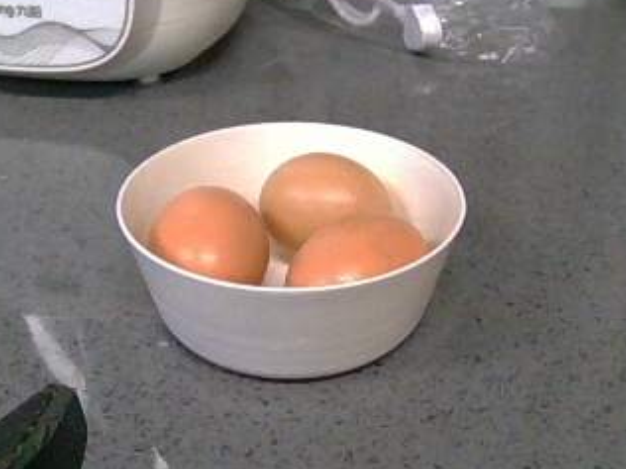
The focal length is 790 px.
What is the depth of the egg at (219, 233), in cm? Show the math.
Real size ≈ 4.0 cm
Edges: (158, 213), (267, 249)
Size in pixels = sqrt((267 - 158)^2 + (249 - 213)^2) = 115 px
Depth = focal length * real size / size in pixels = 790 * 4.0 / 115 = 27.5 cm
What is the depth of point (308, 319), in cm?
23.3
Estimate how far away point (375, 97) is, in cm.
48.4
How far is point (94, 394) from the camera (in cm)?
25.4
